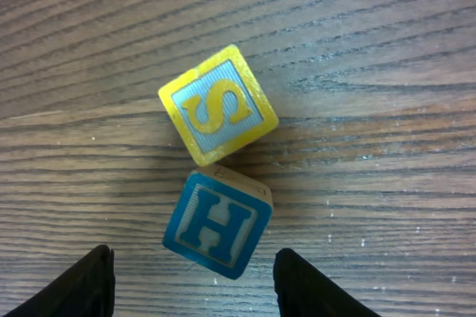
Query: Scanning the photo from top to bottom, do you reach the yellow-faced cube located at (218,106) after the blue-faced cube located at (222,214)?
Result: no
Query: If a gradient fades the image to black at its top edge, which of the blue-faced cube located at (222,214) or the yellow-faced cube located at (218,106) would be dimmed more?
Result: the yellow-faced cube
